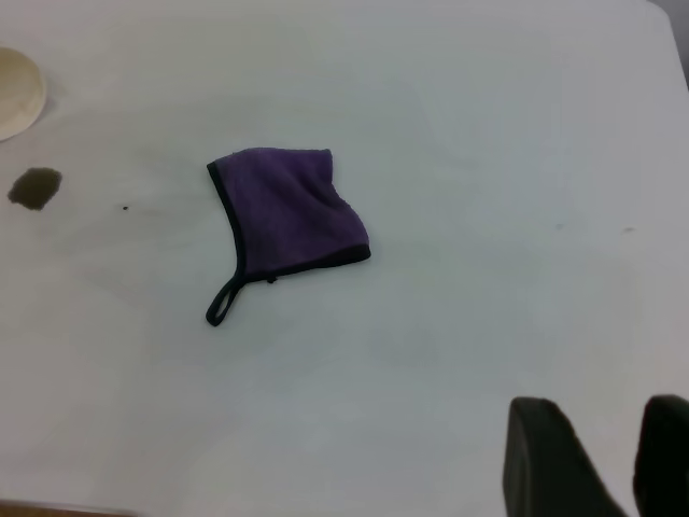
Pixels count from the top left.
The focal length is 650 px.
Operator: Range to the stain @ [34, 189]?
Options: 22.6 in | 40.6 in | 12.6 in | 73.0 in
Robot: 22.6 in
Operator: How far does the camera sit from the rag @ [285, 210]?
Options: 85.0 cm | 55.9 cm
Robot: 55.9 cm
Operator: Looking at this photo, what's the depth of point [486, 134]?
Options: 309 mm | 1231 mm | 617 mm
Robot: 617 mm
